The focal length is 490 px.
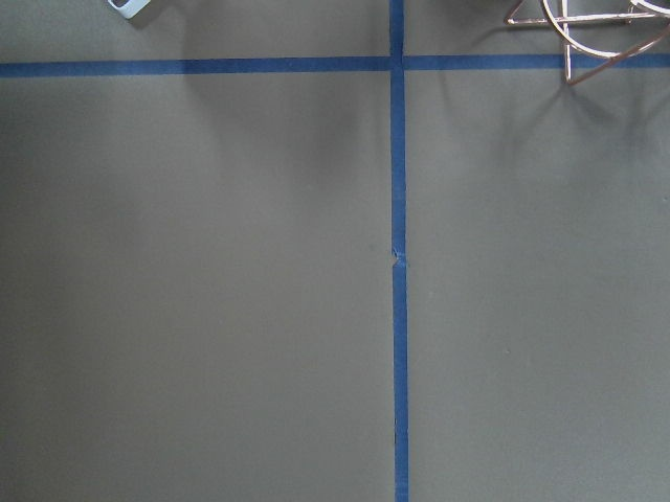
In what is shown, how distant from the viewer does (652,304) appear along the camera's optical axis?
35.0cm

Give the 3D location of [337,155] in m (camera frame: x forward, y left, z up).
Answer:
(0.340, -0.001, 0.069)

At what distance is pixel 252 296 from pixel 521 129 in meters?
0.223

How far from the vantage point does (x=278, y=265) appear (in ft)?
1.132

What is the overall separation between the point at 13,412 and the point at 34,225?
137mm

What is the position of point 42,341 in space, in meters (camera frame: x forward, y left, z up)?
(0.347, 0.209, -0.063)

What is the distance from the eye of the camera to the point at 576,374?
353mm

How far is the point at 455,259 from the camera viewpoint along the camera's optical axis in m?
0.346

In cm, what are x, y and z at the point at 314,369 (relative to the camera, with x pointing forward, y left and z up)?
(35.0, 1.5, -8.4)

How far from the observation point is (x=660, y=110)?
34.1cm

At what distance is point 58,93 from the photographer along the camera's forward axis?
1.099ft

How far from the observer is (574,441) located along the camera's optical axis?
0.357 m

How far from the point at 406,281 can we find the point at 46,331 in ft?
0.850

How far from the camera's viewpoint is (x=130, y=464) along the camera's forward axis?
13.92 inches

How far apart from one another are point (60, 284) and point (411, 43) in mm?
299

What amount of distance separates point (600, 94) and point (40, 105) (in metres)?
0.389

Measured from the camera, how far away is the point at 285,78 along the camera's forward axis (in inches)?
13.24

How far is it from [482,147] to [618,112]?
99 mm
